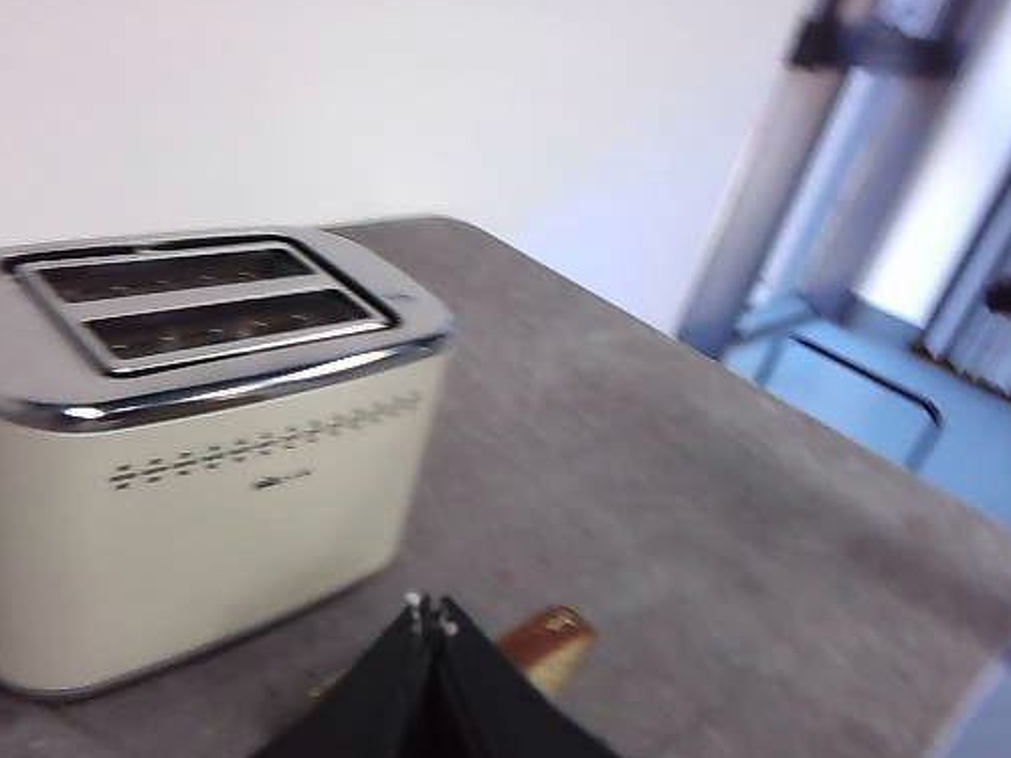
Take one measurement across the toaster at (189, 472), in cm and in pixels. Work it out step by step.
Real span ≈ 22.1 cm
Endpoints: (170, 236), (204, 646)
Span in pixels = √((204 - 170)² + (646 - 236)²) = 411 px
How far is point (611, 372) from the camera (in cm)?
91.0
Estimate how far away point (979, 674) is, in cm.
63.5
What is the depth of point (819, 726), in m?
0.559
